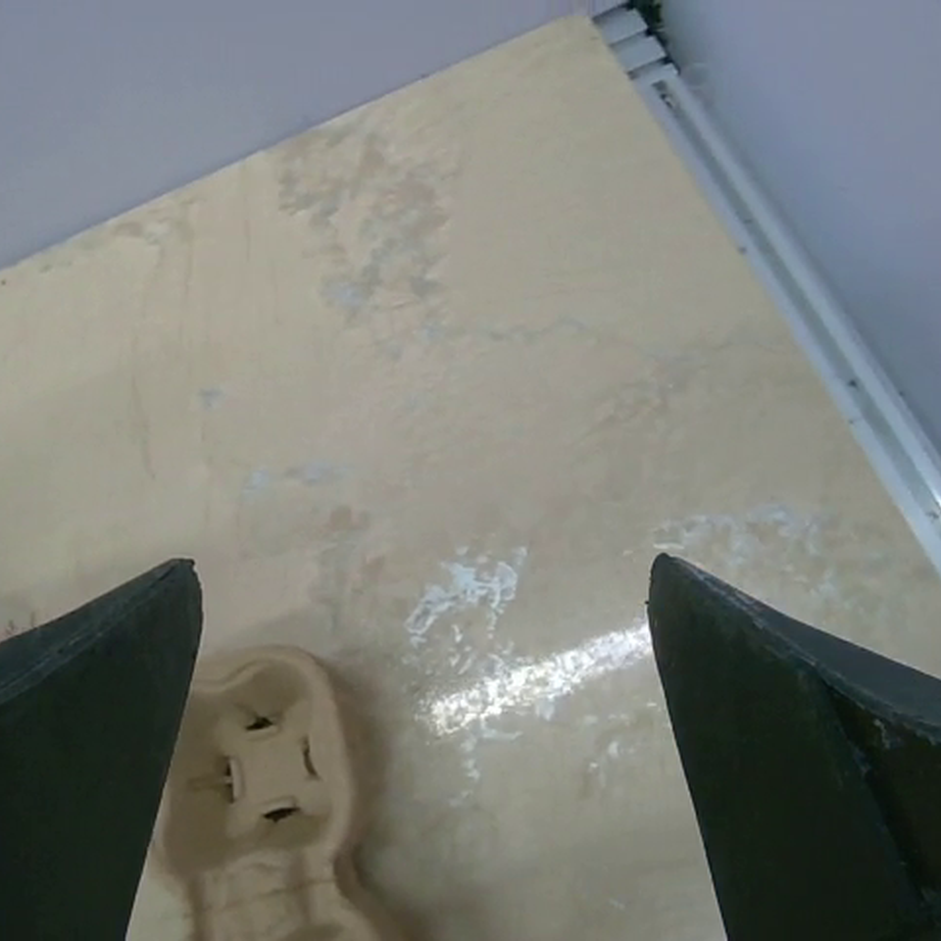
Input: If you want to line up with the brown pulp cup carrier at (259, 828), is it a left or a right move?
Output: left
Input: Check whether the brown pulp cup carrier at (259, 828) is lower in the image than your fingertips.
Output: yes
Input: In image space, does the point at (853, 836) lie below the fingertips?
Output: yes
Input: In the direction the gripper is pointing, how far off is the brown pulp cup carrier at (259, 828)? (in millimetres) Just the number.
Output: 27
